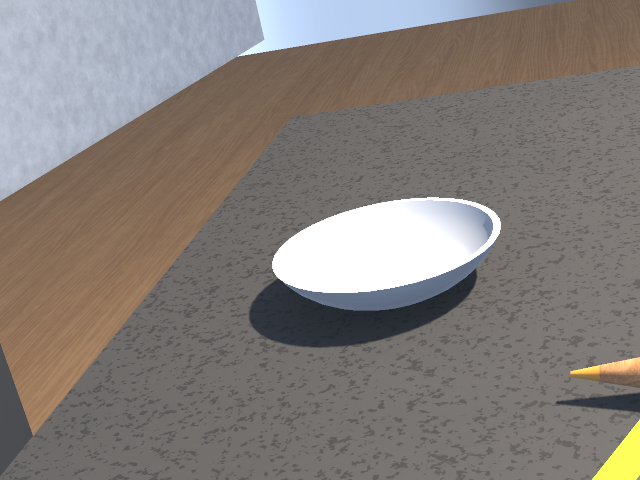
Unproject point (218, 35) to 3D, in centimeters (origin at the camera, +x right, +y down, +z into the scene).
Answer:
(-48.7, -98.0, 508.6)

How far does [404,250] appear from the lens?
45.9cm

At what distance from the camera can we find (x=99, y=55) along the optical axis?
165.56 inches

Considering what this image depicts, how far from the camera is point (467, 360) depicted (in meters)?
0.37

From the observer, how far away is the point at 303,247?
1.496 feet

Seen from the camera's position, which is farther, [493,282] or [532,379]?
[493,282]

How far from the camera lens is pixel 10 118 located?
3.71 meters

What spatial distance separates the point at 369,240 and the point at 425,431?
0.15 meters

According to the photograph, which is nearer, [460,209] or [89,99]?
[460,209]

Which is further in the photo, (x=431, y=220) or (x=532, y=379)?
(x=431, y=220)

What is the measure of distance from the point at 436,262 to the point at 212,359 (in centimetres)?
10.2

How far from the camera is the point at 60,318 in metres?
2.54

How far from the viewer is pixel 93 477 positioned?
347 millimetres

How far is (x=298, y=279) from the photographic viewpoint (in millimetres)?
435

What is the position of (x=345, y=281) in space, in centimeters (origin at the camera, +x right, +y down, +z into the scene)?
(1.1, 1.7, 44.2)

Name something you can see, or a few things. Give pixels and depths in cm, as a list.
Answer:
- bowl [388,253]: 46.0 cm

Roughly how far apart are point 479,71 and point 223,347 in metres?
3.64

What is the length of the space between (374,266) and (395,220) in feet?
0.10
